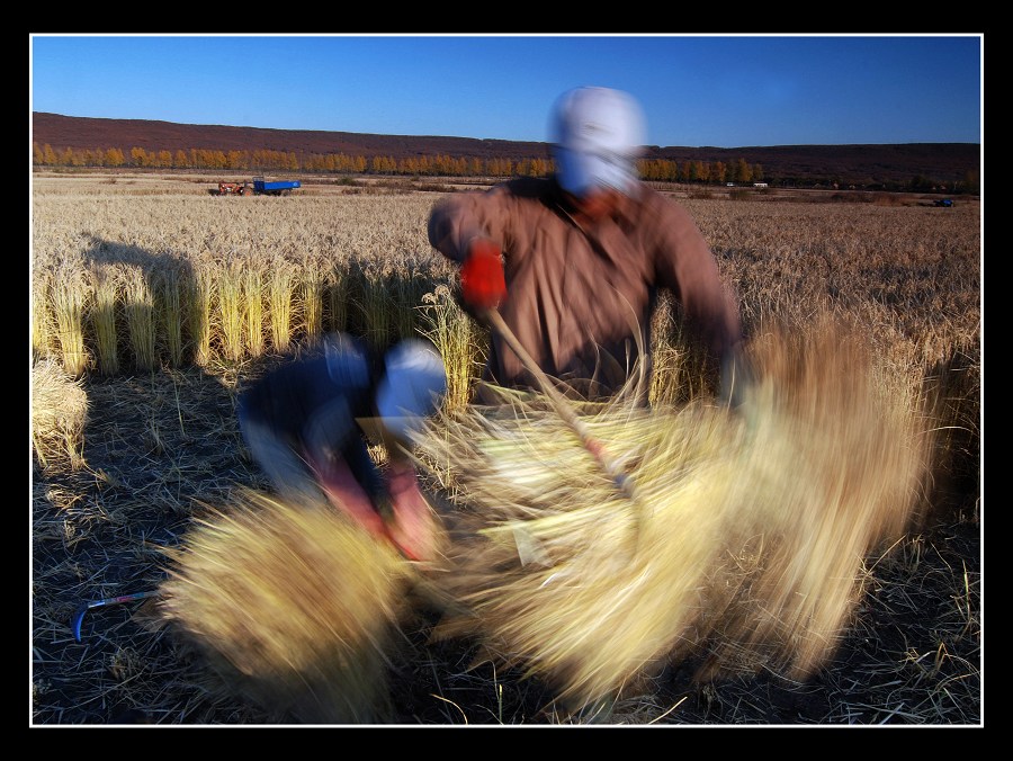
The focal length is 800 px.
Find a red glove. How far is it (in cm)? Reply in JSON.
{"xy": [483, 277], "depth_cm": 214.4}
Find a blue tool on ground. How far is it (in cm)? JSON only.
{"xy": [99, 605], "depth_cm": 251.2}
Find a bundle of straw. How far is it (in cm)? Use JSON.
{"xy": [687, 531], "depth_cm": 195.0}
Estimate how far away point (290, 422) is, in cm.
240.9
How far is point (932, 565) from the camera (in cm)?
275.2
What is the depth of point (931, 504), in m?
2.924
